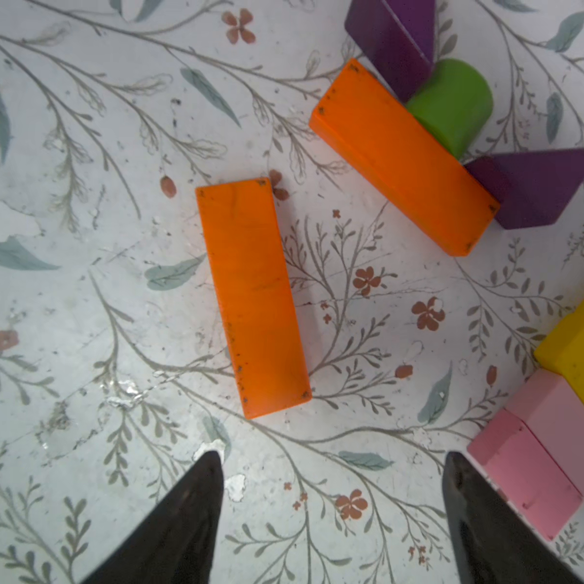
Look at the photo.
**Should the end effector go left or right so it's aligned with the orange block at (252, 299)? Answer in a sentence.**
In the photo, the orange block at (252, 299) is found to the left of the gripper.

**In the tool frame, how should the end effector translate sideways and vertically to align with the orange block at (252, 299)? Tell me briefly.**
Go 3.4 centimeters left and 2.5 centimeters up.

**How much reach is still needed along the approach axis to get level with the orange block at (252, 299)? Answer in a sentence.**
Counting only the direction the gripper points, the orange block at (252, 299) is ahead of the jaw tips by 5.3 centimeters.

